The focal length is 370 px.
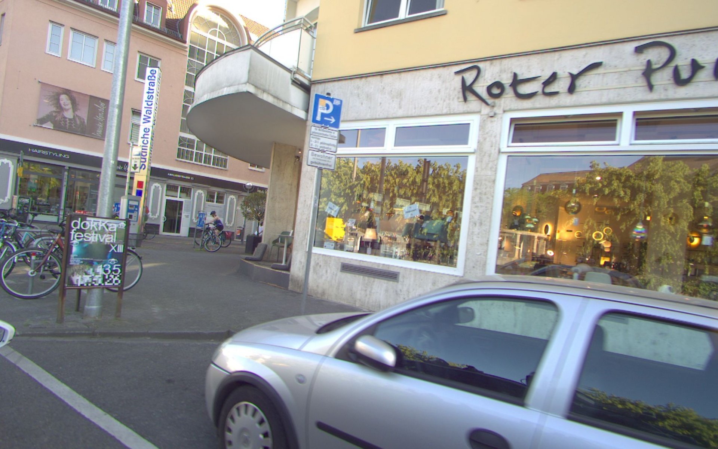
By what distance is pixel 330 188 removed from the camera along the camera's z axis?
26.4 ft

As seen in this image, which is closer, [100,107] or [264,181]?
[100,107]

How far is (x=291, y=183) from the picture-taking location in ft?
34.2

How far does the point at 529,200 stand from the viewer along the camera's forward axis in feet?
31.4

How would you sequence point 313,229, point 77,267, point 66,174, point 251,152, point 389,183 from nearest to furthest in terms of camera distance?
point 77,267, point 313,229, point 251,152, point 389,183, point 66,174

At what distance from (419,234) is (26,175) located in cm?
2126

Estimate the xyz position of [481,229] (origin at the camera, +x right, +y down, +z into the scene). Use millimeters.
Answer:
(1945, -75, 5925)

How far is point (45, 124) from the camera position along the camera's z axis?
1845 cm

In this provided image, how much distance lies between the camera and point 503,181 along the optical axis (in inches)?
230

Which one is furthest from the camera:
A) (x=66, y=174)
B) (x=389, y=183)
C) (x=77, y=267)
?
(x=66, y=174)

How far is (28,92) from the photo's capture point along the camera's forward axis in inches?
708

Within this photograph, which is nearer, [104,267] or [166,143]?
[104,267]

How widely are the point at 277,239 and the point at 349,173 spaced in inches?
119

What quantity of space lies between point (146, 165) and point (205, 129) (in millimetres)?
4699

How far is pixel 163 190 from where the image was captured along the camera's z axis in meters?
22.0

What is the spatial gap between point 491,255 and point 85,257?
5629 millimetres

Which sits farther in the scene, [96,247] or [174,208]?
[174,208]

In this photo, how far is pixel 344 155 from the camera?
7338 millimetres

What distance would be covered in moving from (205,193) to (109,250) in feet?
65.5

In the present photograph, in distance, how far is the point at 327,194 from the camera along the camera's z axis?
317 inches

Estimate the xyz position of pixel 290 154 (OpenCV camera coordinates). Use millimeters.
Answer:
(-1972, -2167, 10379)

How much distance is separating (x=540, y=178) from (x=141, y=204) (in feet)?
42.2

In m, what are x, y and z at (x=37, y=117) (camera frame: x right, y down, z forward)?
(-15.97, -5.55, 18.25)
